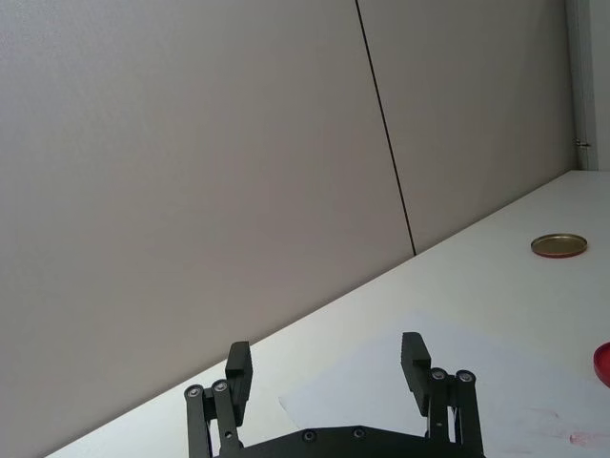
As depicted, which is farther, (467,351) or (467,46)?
(467,46)

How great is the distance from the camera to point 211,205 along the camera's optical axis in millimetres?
480

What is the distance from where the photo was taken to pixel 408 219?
638 millimetres

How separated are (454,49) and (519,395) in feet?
1.77

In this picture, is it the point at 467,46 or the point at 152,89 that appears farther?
the point at 467,46

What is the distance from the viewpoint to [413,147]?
0.62 m

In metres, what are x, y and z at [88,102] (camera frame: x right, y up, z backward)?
(-0.234, 0.139, -0.403)

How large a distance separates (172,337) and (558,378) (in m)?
0.42

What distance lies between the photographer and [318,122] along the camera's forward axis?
530mm

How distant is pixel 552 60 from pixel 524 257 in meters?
0.47

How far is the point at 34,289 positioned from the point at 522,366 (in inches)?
20.02

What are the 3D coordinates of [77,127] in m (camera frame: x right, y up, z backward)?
(-0.245, 0.112, -0.403)

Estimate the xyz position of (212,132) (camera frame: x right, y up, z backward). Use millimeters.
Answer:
(-114, 123, -466)

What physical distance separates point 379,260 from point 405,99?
26.2 centimetres

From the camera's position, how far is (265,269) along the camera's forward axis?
1.736 feet

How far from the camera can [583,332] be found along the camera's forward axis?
376 millimetres

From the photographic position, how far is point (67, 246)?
0.41m

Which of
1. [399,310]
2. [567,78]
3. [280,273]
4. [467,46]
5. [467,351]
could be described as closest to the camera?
[467,351]

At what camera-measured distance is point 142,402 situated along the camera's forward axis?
478 mm

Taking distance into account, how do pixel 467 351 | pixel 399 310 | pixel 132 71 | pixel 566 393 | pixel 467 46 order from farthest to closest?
pixel 467 46 → pixel 399 310 → pixel 132 71 → pixel 467 351 → pixel 566 393

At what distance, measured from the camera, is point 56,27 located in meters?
0.38

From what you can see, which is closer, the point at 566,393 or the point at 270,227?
the point at 566,393

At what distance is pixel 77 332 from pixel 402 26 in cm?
61.3
